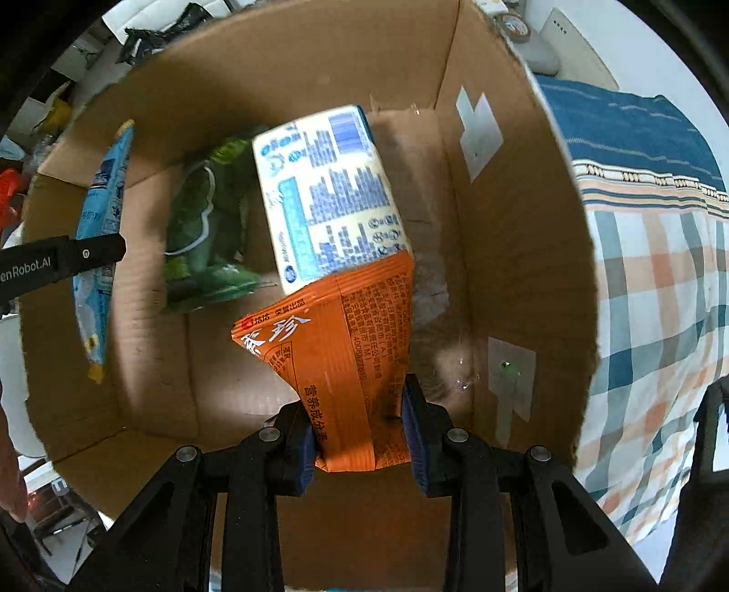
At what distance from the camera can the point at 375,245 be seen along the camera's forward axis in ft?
0.392

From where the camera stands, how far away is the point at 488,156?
10.5cm

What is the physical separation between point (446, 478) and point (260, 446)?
5.2cm

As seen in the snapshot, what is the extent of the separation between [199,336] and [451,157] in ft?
0.690

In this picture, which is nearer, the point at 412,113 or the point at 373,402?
the point at 373,402

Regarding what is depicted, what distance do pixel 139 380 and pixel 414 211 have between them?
0.262 meters

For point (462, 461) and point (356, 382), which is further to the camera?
point (356, 382)

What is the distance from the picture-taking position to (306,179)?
0.119 m

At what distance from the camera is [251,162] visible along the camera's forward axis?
0.492ft

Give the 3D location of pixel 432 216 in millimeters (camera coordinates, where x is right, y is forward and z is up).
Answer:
(44, 164, 57)

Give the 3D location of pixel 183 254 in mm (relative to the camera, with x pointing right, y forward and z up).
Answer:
(-98, 130, 30)

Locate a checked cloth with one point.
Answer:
[659, 290]

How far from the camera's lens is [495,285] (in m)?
0.125

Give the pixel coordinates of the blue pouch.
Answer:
(99,205)

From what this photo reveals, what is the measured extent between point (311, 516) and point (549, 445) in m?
0.117

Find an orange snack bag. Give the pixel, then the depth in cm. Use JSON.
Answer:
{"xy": [338, 345], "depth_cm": 8.4}

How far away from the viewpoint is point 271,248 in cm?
17.4

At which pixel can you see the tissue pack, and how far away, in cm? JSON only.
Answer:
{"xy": [327, 196], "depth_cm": 11.9}

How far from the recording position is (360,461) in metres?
0.095

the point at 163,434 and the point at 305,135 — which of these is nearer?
the point at 305,135

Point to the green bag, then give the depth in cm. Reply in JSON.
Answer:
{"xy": [205, 228], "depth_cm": 12.8}

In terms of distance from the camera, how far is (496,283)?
0.403 feet
